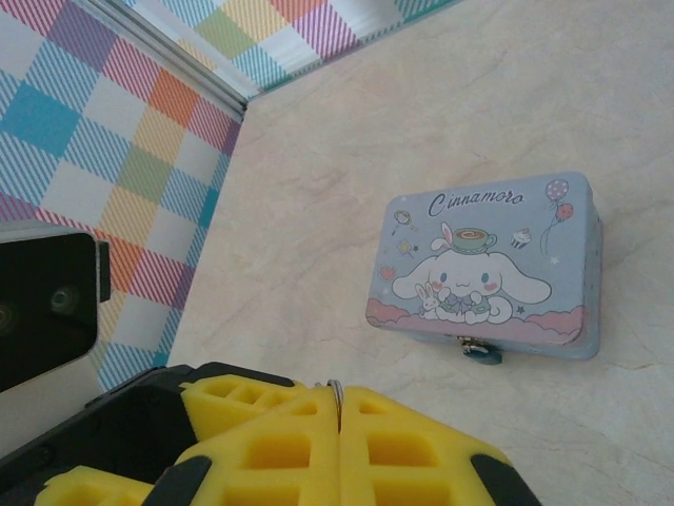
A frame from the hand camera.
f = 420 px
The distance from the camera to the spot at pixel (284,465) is 0.073m.
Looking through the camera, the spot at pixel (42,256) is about 0.118m away.
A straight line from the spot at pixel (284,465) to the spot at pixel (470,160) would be 0.440m long.
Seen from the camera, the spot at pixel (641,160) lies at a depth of 0.344m.
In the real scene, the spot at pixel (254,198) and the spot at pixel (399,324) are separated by 0.444m, point to point.
